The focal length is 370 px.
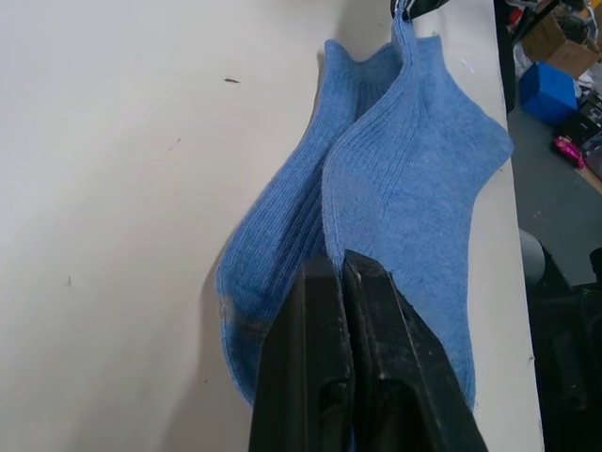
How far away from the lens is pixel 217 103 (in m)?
0.164

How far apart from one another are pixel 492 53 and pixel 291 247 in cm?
27.5

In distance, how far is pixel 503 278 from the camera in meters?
0.165

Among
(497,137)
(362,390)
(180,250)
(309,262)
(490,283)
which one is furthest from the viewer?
(497,137)

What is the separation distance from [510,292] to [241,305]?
121 millimetres

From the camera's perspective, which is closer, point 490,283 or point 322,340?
point 322,340

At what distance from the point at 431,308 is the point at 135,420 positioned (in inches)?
3.85

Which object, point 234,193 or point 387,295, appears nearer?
point 387,295

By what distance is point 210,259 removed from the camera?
0.401ft

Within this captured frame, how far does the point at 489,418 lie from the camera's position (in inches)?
5.08

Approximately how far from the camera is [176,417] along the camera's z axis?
0.098 meters

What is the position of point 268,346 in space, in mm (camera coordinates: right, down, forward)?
(-6, 22, 67)

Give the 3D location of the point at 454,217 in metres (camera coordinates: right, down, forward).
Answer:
(0.066, -0.003, 0.158)

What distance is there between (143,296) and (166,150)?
58mm

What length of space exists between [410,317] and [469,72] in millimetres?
252

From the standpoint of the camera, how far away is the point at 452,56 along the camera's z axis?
0.880 feet

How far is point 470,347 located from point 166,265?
10.9cm

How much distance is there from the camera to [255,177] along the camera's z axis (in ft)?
0.481

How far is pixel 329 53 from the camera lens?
0.652 feet

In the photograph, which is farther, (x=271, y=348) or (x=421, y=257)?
(x=421, y=257)

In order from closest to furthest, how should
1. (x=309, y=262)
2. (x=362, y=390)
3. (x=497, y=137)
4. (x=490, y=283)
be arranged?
(x=362, y=390), (x=309, y=262), (x=490, y=283), (x=497, y=137)

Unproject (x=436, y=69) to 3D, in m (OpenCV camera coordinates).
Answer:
(0.076, -0.086, 0.207)

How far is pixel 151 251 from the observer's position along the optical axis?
0.119 meters
